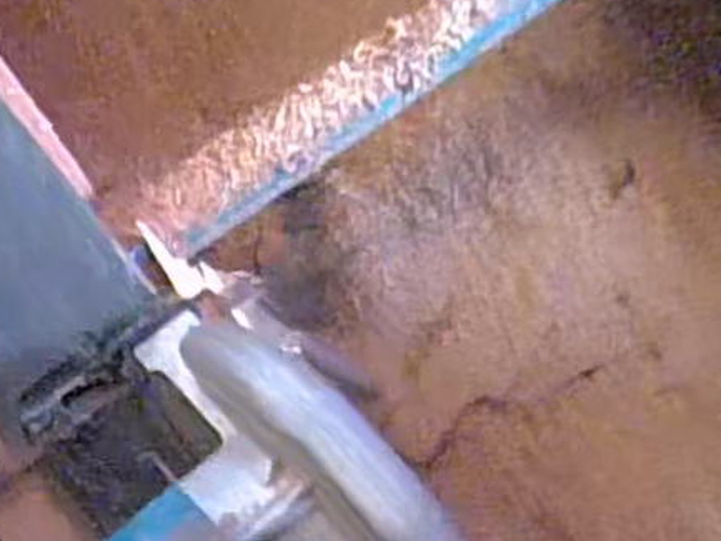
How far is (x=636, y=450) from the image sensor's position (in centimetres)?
99.9

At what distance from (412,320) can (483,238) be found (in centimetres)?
10.9

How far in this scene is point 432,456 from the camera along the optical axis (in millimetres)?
1011

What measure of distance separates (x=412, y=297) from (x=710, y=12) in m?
0.368

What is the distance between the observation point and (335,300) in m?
1.060

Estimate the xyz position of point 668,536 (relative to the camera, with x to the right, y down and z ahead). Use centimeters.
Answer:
(27.3, 23.9, 98.7)

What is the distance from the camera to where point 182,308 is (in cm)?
55.9

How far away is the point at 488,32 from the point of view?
2.779 feet

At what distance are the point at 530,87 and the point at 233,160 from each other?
43.4cm

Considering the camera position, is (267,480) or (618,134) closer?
(267,480)

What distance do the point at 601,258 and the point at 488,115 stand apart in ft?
0.582

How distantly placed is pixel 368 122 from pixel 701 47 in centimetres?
41.7

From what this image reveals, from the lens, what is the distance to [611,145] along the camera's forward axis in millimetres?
1112

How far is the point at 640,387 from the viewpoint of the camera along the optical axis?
3.341 ft

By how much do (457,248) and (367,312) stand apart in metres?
0.103

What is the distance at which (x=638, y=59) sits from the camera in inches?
43.25

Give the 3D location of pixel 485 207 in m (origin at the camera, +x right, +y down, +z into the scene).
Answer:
(0.116, -0.058, 1.070)

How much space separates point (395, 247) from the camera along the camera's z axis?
1042mm

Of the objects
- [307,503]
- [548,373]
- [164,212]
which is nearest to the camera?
[307,503]

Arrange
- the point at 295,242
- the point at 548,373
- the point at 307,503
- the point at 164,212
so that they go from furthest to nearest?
the point at 295,242, the point at 548,373, the point at 164,212, the point at 307,503

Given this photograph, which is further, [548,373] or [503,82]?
[503,82]

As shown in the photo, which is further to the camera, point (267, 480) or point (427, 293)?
point (427, 293)

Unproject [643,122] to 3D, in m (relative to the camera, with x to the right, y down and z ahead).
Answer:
(0.265, -0.137, 1.106)
